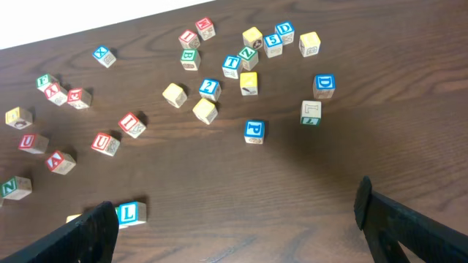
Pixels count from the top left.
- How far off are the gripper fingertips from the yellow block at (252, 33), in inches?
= 17.4
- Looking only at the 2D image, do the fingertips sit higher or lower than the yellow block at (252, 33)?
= lower
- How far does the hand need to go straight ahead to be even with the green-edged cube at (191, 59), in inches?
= 16.2
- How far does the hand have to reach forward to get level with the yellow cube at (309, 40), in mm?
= 403
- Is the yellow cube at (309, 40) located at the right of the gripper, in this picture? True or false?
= true
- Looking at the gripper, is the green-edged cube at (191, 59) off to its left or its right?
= left
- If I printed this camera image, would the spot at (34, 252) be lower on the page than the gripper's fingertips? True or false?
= true
